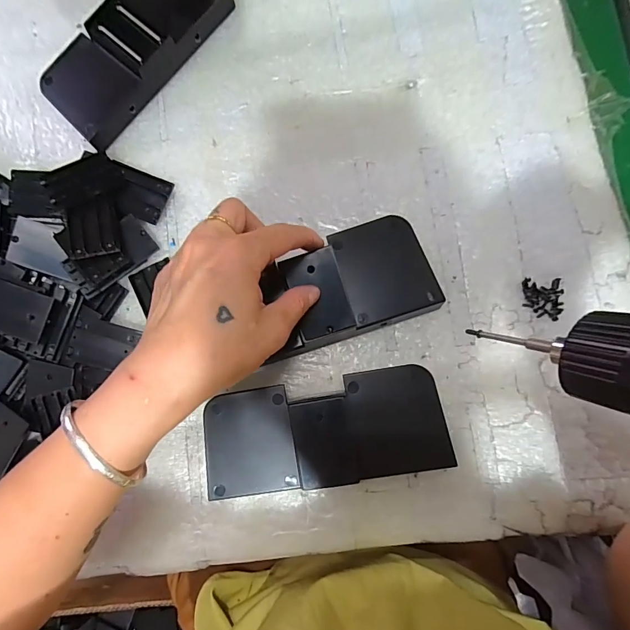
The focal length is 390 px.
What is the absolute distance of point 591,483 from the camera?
274 millimetres

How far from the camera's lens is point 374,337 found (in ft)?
0.971

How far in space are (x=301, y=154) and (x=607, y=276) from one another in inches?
9.52

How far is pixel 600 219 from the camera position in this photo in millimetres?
312

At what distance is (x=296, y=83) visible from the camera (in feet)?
1.111

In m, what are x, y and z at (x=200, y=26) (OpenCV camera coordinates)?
(-0.095, -0.229, 0.334)

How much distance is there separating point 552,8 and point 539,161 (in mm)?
128

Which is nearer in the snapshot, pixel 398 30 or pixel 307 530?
pixel 307 530

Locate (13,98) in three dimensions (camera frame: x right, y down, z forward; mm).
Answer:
(-262, -184, 333)

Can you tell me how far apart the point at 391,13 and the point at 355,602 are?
44.0 centimetres

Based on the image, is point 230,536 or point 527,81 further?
point 527,81

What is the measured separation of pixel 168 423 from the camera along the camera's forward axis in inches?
7.05

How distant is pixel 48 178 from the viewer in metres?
0.291

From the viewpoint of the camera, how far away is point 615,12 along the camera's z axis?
0.356 m

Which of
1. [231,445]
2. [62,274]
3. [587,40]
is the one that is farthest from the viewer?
[587,40]

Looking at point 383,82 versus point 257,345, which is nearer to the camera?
point 257,345

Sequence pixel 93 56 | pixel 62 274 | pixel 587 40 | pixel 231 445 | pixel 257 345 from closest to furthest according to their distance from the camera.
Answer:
pixel 257 345 → pixel 231 445 → pixel 62 274 → pixel 93 56 → pixel 587 40

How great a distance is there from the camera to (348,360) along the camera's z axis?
291mm

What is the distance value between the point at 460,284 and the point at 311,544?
0.219 meters

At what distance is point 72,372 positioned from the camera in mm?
275

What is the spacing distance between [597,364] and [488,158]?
0.753 feet

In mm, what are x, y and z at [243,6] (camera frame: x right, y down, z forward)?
(-64, -255, 354)

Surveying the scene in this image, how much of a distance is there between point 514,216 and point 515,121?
0.076m
